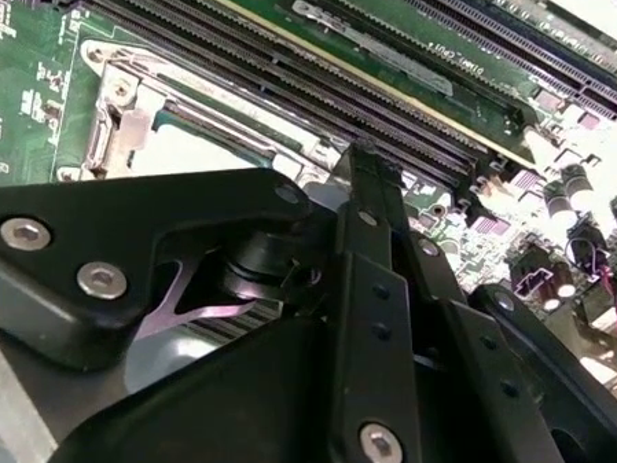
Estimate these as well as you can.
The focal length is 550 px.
distance camera the spot at pixel (201, 352)
Roughly is fine. Tell me briefly. Answer: Around 259 mm.
What's the distance to the spot at pixel (91, 69) from the camera position? Roughly is fine. Tell me briefly. Answer: Looks like 179 mm.
camera to the spot at pixel (436, 422) distance pls
Roughly is fine. Tell me briefly. Answer: Looks like 80 mm.
Of the spot at pixel (608, 69) and the spot at pixel (172, 238), which sits deeper in the scene? Answer in a sentence. Answer: The spot at pixel (608, 69) is further away.
I want to know how far the spot at pixel (559, 331) is from the camera. Roughly is fine. Tell me briefly. Answer: 203 mm.
How far from the spot at pixel (608, 69) is the spot at pixel (559, 331)? Roughly is fine. Tell me briefly. Answer: Close to 100 mm.
How far into the scene is the spot at pixel (47, 363), counting from the camera? Roughly is fine. Tell me briefly. Answer: About 71 mm from the camera.
For the log: distance between the spot at pixel (47, 363) and the spot at pixel (201, 352)? Roughly is fine. Tell me briefly. Answer: 192 mm
